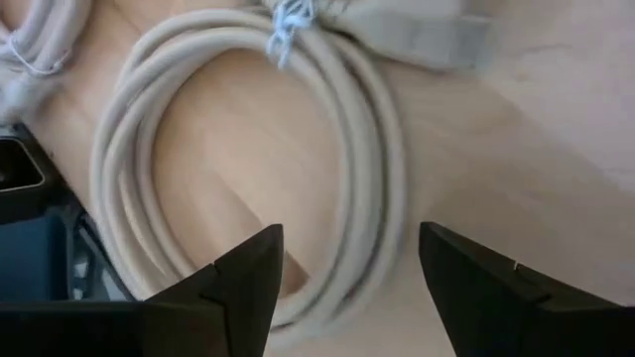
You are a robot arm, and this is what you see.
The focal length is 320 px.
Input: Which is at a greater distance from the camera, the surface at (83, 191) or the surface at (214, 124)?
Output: surface at (83, 191)
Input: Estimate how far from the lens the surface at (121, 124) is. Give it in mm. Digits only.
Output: 143
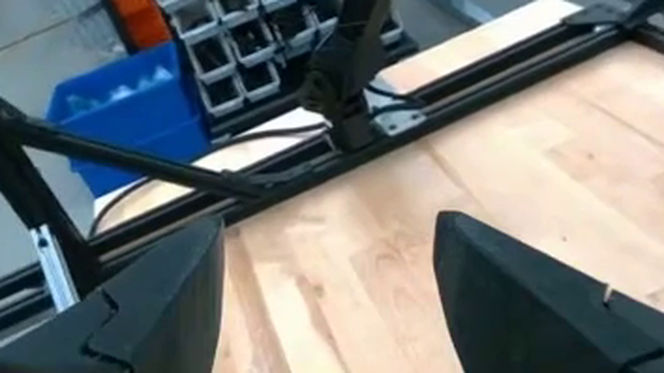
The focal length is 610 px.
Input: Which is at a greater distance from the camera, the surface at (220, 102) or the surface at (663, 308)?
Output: surface at (220, 102)
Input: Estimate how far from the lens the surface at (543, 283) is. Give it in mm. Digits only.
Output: 80
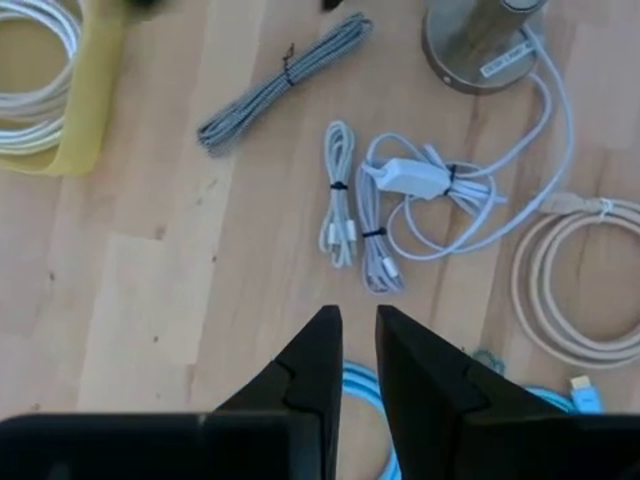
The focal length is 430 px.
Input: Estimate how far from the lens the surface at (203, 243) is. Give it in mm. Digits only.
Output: 362
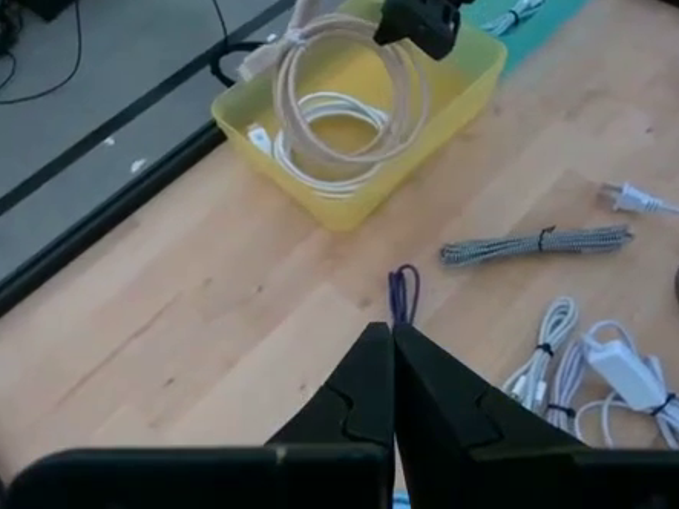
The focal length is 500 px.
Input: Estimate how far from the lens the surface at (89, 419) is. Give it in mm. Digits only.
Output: 422
